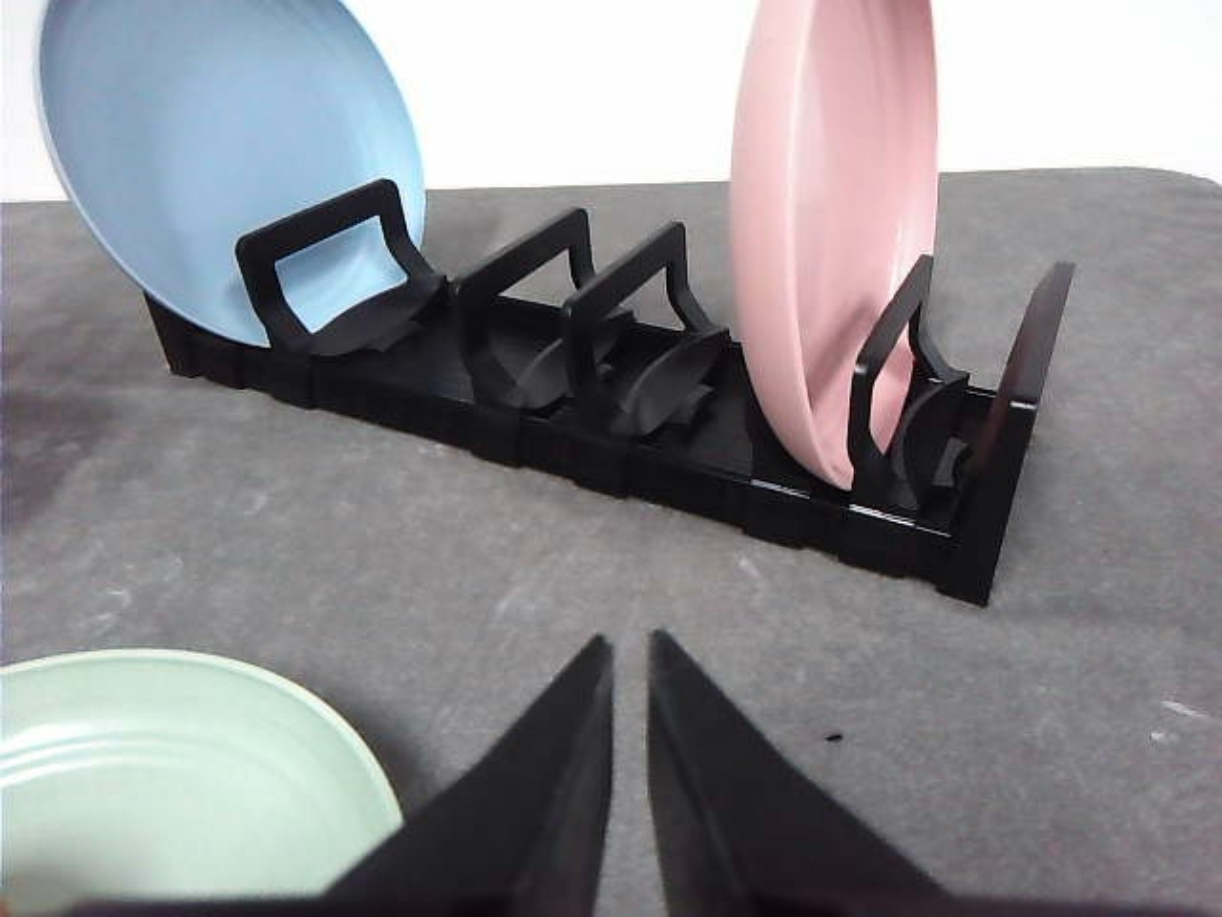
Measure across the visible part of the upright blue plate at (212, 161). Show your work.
True size ≈ 18.7 cm
Edge pixels: (58, 172), (421, 172)
Size in pixels = 421 - 58 = 363 px
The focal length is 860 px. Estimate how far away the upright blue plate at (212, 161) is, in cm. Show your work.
Depth = focal length * true size / size in pixels = 860 * 18.7 / 363 = 44.3 cm
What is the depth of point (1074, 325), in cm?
46.2
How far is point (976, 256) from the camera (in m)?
0.545
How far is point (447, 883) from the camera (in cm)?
6.8
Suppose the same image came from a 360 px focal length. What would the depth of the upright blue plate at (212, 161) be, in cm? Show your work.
Depth = focal length * true size / size in pixels = 360 * 18.7 / 363 = 18.5 cm
